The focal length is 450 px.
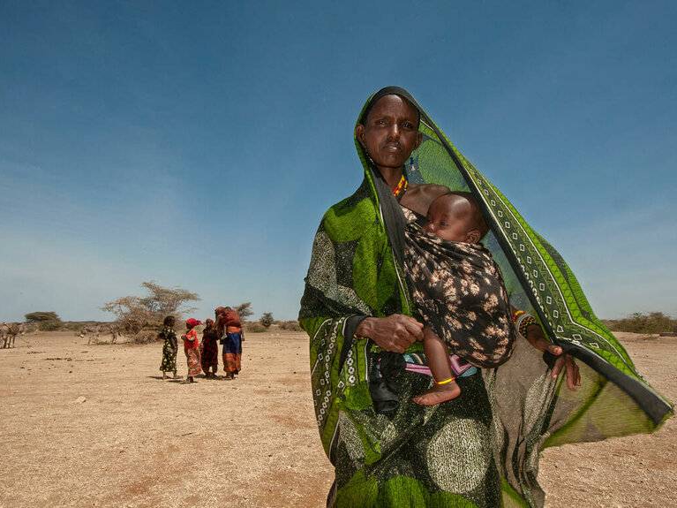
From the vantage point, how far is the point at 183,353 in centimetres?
2173

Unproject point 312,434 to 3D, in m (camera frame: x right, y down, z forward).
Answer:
(-0.39, 2.67, 6.72)

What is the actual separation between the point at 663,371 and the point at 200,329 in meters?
37.4

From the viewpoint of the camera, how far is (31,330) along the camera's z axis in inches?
1762

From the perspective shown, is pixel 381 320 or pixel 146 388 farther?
pixel 146 388

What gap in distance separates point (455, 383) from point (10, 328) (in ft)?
98.3

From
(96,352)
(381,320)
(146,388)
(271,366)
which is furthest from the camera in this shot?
(96,352)

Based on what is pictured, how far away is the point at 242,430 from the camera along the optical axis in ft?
22.4

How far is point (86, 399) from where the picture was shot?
29.5ft

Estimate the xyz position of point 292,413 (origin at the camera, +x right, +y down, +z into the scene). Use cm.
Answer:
(-81, 282, 800)

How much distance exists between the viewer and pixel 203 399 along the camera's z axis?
30.3 ft

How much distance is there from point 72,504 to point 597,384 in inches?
184

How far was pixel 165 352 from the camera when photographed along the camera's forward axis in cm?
1230

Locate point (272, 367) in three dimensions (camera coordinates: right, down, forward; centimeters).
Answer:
(-223, 381, 1522)

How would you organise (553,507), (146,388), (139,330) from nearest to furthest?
1. (553,507)
2. (146,388)
3. (139,330)

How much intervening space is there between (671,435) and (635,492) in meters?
2.74

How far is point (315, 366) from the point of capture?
6.66 ft

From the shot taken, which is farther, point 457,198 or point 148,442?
point 148,442

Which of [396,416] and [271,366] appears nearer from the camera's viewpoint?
[396,416]

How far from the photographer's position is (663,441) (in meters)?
6.34

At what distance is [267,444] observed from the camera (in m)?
6.14

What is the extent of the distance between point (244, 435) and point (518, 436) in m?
5.50

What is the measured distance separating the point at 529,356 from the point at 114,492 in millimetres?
4431
